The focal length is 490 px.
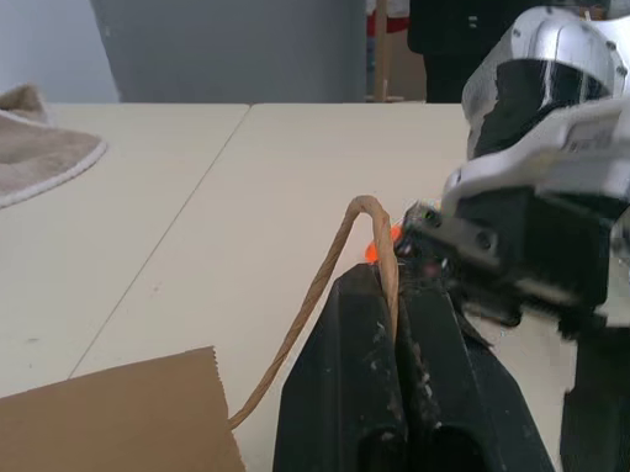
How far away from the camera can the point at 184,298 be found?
0.385 m

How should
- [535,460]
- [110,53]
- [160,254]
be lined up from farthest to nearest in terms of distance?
[110,53] > [160,254] > [535,460]

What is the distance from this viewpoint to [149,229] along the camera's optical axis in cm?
47.1

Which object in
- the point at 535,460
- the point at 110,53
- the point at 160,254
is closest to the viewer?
the point at 535,460

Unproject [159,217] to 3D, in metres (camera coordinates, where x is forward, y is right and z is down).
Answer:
(0.490, -0.150, -0.018)

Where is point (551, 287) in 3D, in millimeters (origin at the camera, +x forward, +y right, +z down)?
(149, 74, 16)

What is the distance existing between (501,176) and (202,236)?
339mm

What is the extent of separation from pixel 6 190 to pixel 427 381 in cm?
59.9

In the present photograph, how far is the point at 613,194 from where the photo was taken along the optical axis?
0.111 meters

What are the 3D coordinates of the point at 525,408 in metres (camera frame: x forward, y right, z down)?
(0.061, 0.027, 0.022)

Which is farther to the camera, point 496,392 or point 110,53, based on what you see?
point 110,53

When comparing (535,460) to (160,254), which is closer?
(535,460)

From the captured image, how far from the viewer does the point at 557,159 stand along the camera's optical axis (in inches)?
5.13

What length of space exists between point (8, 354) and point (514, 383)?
0.383 metres

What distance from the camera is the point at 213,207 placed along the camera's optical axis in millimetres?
497

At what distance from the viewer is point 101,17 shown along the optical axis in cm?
99.6

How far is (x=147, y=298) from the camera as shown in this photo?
389 mm

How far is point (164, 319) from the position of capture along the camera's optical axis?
1.210 feet

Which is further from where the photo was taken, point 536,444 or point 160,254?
point 160,254

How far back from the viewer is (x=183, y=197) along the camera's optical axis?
51.7cm

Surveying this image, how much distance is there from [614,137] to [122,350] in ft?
1.073

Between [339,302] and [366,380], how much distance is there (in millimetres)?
15

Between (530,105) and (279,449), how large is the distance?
19.2cm
